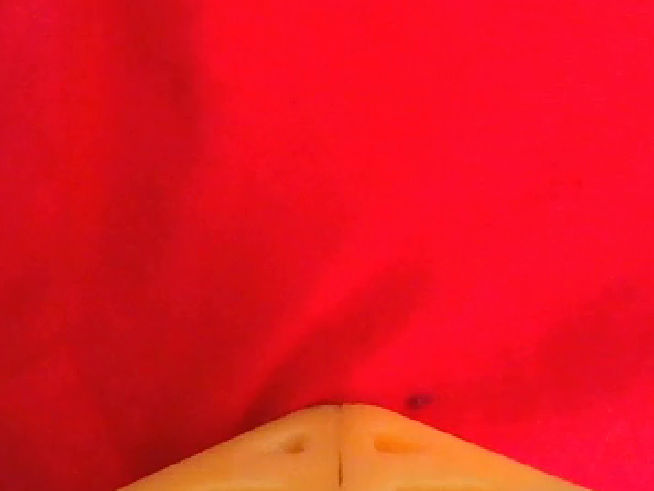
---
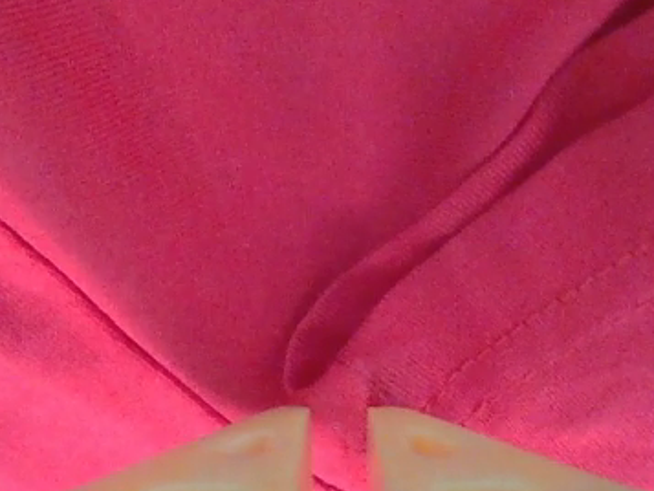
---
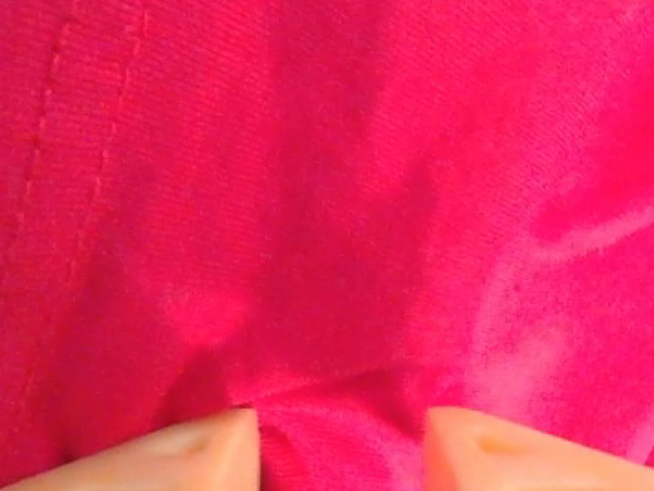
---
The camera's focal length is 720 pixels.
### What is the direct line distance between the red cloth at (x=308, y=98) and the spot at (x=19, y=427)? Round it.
5 centimeters

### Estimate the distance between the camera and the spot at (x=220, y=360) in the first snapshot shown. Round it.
9 centimeters

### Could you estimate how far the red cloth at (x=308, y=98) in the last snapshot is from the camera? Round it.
8 centimeters

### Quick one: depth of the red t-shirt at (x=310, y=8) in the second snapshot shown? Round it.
8 centimeters

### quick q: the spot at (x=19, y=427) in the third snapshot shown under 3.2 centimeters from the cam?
no

